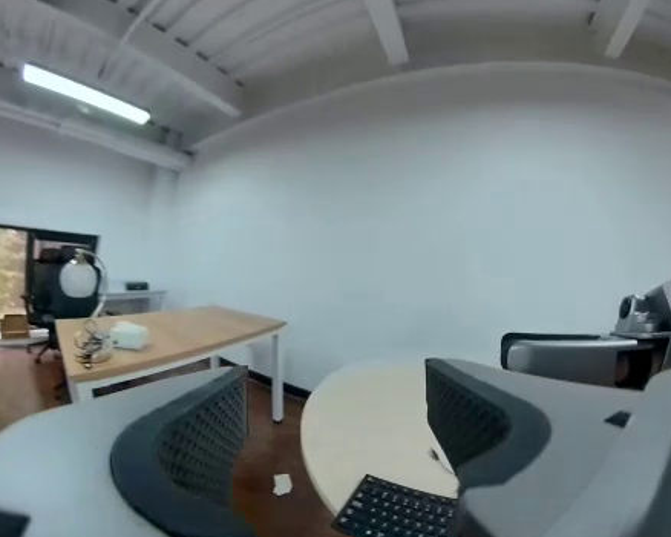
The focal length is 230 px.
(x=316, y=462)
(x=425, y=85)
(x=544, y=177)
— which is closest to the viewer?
(x=316, y=462)

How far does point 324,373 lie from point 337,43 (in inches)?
107.46

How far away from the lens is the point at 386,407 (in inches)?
25.69

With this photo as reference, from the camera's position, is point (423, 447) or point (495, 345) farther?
point (495, 345)

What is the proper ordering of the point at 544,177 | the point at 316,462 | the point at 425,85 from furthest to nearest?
the point at 425,85
the point at 544,177
the point at 316,462

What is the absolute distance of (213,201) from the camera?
7.707 ft

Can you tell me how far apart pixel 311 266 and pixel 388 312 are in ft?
2.218

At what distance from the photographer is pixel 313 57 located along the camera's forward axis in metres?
1.621

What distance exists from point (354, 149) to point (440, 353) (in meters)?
1.585

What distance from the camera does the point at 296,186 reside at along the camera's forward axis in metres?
1.865

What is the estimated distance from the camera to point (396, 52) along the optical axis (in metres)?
1.250

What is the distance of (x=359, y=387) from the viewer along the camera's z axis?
773 mm

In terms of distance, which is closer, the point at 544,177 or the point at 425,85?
the point at 544,177

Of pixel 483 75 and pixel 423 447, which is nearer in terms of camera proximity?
pixel 423 447

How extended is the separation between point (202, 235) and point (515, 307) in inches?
115.84

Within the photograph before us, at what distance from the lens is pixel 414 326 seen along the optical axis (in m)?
1.470

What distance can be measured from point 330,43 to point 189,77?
126.9cm

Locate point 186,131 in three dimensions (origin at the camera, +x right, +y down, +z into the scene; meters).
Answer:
(-2.103, -1.878, 2.599)

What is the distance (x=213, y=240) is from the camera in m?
2.329

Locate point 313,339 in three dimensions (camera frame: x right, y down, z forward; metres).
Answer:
(-0.175, 0.561, 1.788)

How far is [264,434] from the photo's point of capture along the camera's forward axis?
1368mm

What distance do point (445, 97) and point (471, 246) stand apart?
3.632 ft

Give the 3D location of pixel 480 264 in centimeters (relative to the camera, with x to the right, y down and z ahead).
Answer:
(89.5, -1.4, 129.3)
